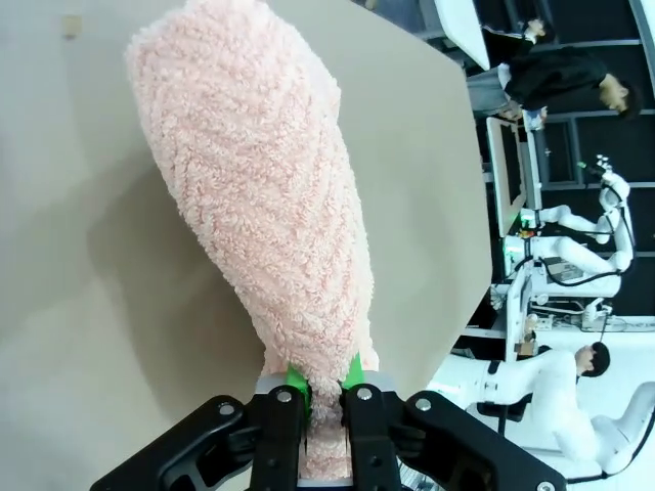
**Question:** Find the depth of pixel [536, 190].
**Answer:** 3870 millimetres

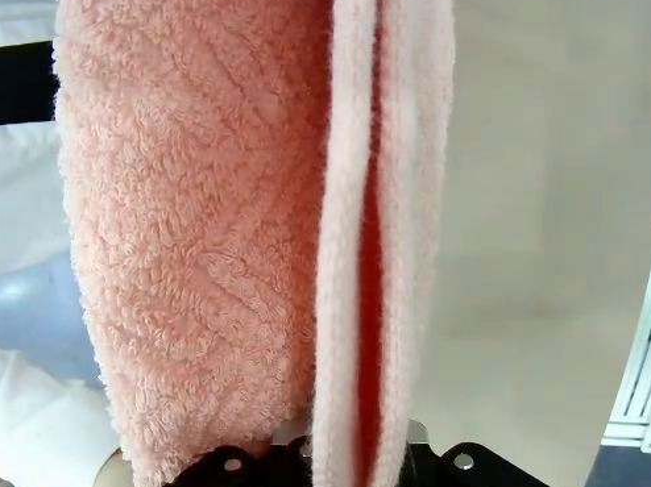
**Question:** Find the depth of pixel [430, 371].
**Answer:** 532 millimetres

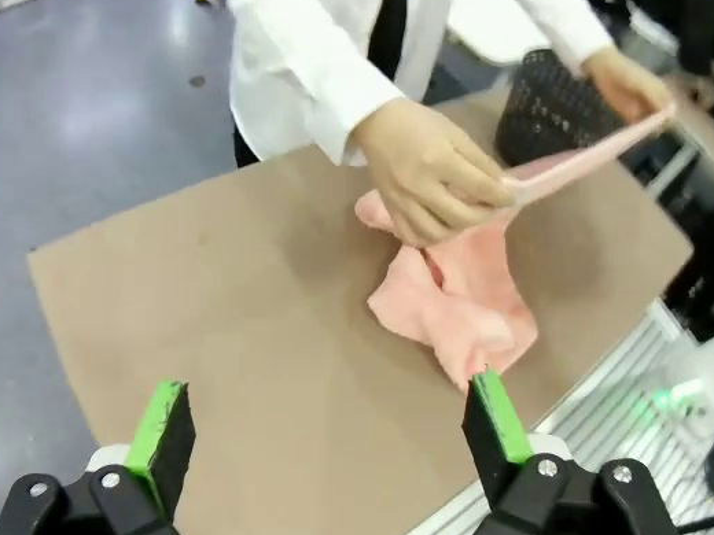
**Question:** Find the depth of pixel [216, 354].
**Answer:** 626 millimetres

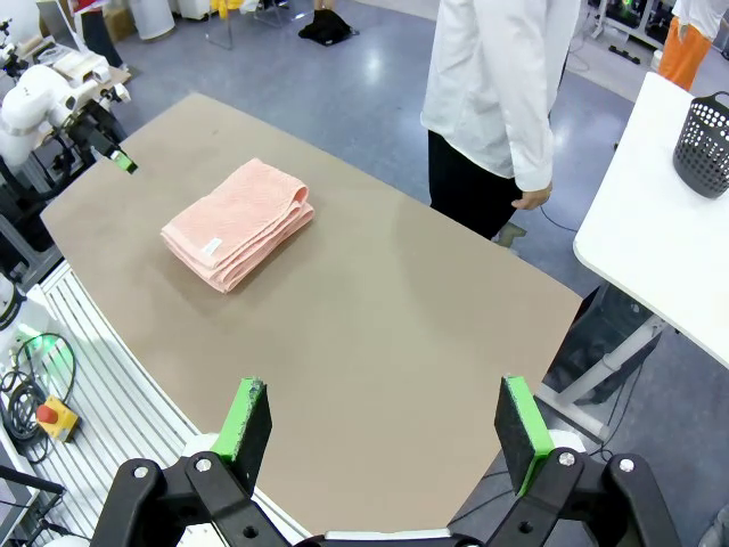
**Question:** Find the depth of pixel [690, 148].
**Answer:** 820 millimetres

